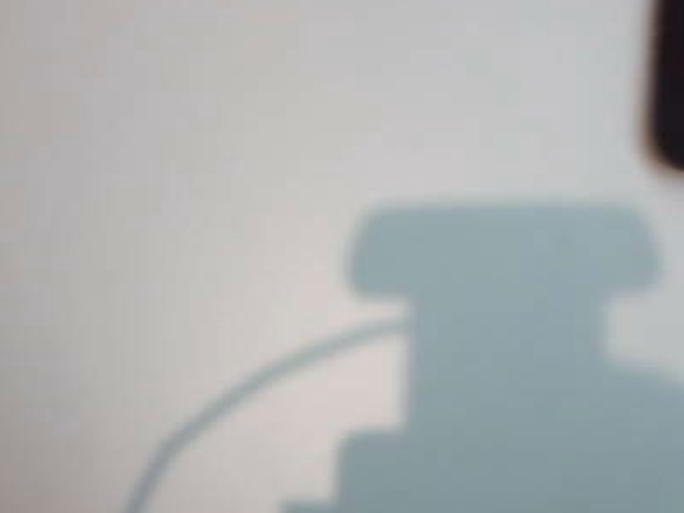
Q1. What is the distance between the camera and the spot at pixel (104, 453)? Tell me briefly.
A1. Approximately 23.0 cm.

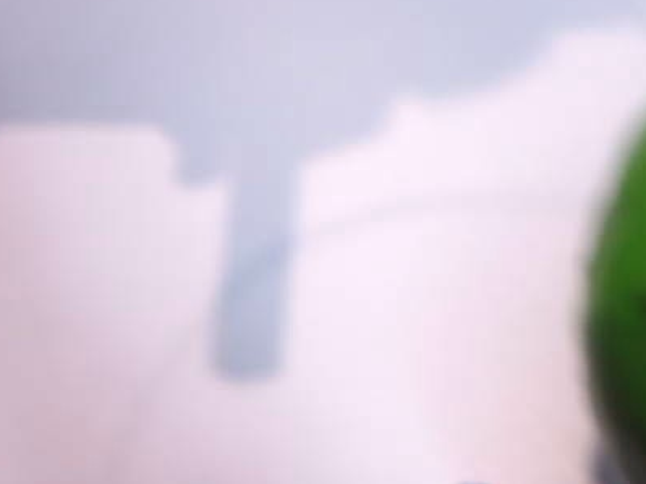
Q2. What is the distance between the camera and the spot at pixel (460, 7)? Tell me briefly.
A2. Approximately 17.1 cm.

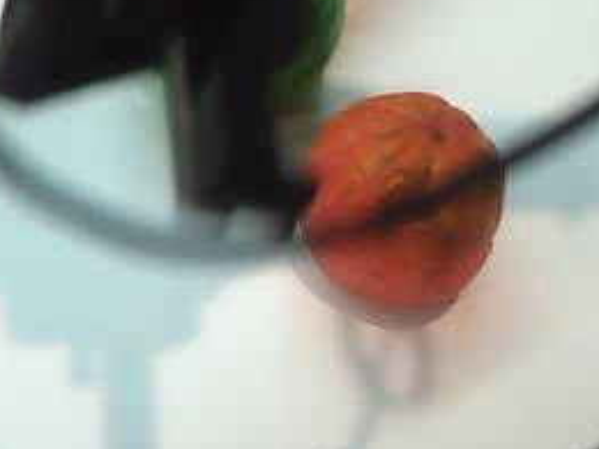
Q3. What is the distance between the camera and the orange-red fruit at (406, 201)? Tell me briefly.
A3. Approximately 33.0 cm.

